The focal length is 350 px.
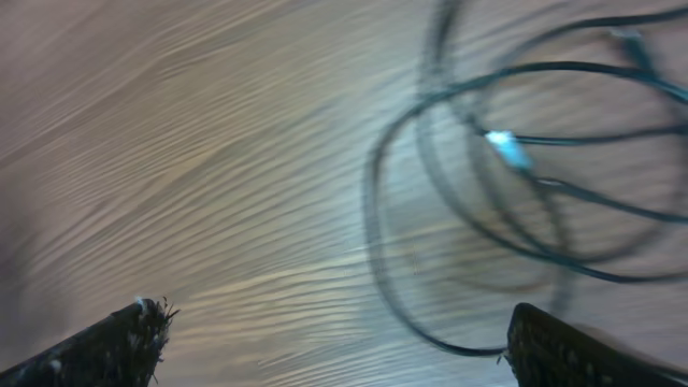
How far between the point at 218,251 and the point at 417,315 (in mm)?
185

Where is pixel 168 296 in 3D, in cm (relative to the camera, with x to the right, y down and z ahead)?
(-17.1, 10.3, 34.4)

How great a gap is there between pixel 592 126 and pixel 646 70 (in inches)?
1.72

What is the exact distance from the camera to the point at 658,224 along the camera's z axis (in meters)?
0.222

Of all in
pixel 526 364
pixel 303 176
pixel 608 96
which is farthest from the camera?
pixel 303 176

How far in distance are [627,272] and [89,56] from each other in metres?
0.502

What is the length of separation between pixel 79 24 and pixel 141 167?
165mm

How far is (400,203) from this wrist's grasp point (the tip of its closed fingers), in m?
0.183

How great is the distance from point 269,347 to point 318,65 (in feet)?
0.820

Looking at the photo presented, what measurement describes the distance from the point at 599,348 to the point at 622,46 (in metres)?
0.237

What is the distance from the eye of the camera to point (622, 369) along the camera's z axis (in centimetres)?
6.0

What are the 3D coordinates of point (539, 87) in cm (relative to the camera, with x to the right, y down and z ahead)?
(13.6, -7.1, 23.7)

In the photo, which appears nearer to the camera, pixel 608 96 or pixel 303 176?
pixel 608 96

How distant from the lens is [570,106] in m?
0.232

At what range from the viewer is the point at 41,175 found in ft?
1.265

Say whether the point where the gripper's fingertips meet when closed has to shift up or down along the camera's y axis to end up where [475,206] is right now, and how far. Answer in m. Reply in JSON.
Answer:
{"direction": "up", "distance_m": 0.024}

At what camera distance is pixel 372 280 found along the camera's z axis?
0.281 metres

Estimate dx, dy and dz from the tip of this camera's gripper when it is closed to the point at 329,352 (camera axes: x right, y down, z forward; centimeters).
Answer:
(-0.9, 10.2, 20.2)

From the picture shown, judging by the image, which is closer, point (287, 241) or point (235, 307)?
point (287, 241)

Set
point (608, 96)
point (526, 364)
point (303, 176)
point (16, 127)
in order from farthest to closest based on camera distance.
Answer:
point (16, 127)
point (303, 176)
point (608, 96)
point (526, 364)

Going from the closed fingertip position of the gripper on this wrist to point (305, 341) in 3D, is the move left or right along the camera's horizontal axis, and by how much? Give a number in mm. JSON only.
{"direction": "left", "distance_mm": 30}

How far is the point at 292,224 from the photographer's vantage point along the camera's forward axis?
0.979 ft

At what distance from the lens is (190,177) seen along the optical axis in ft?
1.070

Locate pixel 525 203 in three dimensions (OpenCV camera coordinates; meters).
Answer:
(0.130, 0.008, 0.244)

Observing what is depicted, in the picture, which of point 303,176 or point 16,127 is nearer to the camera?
point 303,176

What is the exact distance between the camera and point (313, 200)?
291 millimetres

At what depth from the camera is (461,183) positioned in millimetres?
256
